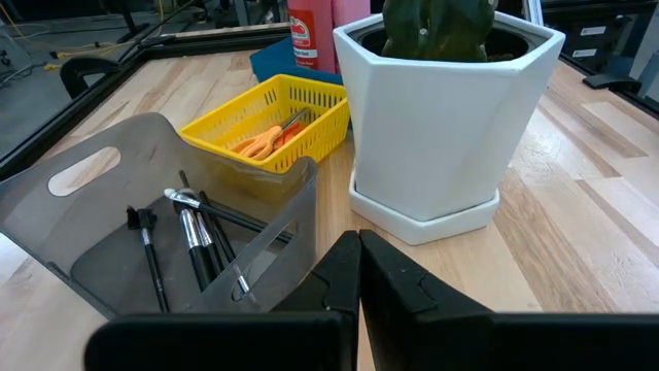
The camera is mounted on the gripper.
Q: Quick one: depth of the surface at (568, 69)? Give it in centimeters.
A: I'd say 48.1 centimeters.
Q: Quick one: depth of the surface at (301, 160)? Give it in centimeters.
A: I'd say 22.2 centimeters.
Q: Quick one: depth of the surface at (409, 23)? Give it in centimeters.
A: I'd say 20.9 centimeters.
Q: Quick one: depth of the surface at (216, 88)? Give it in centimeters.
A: I'd say 53.3 centimeters.
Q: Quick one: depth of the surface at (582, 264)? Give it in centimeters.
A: I'd say 23.5 centimeters.
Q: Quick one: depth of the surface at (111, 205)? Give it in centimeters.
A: I'd say 28.7 centimeters.
